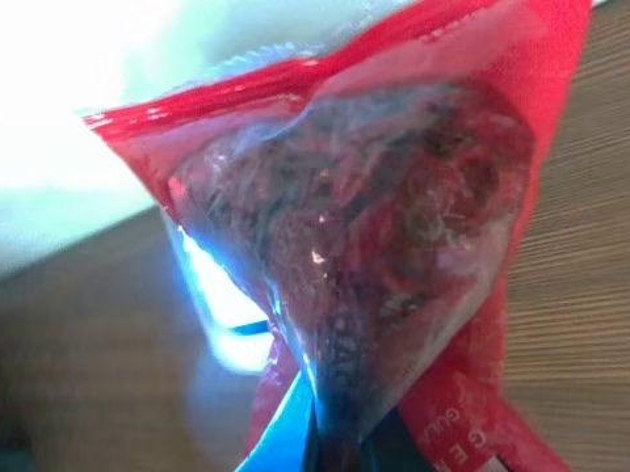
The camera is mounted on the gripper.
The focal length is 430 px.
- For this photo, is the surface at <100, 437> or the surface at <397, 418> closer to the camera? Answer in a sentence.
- The nearer one is the surface at <397, 418>.
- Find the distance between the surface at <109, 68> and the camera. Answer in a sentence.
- It's 205 mm away.
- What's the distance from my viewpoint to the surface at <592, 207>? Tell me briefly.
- Roughly 163 mm.
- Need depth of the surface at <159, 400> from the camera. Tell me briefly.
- Close to 329 mm.
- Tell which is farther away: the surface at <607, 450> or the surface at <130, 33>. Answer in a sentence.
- The surface at <130, 33> is the farther one.
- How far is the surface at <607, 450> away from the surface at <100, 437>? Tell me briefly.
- Looks like 383 mm.
